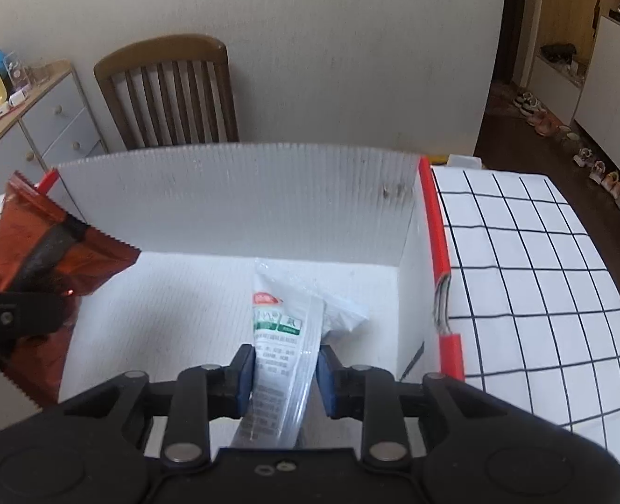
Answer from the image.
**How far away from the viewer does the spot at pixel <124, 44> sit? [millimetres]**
752mm.

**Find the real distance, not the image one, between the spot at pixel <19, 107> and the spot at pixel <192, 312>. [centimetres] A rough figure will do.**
86cm.

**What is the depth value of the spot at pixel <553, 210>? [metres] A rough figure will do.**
0.31m.

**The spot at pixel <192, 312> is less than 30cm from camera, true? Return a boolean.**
True

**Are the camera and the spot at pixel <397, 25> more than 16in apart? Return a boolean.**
True

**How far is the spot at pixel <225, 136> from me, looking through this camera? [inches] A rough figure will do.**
37in.

